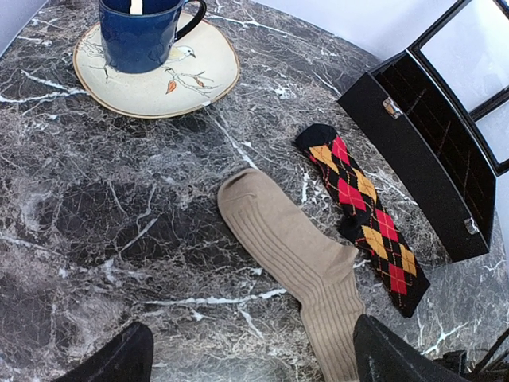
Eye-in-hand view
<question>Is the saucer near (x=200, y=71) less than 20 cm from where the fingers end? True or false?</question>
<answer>False</answer>
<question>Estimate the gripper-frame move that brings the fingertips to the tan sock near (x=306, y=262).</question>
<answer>Right: 5.7 cm / down: 8.8 cm / forward: 15.4 cm</answer>
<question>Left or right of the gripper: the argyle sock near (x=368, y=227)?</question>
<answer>right</answer>
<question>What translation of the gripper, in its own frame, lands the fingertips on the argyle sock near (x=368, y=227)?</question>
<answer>Right: 14.8 cm / down: 8.3 cm / forward: 21.2 cm</answer>
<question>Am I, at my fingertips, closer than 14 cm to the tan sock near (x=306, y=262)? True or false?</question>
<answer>False</answer>
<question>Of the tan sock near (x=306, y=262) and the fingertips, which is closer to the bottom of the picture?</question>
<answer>The fingertips</answer>
